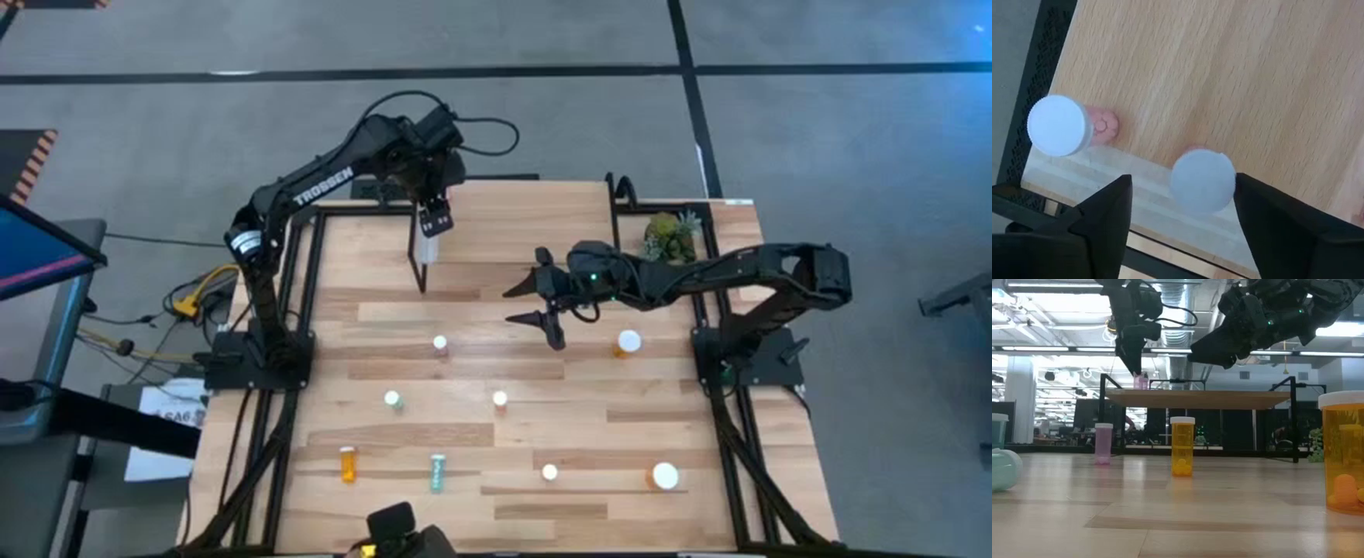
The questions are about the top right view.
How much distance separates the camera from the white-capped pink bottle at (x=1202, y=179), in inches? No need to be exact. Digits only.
4
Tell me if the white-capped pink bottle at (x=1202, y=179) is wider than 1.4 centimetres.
Yes
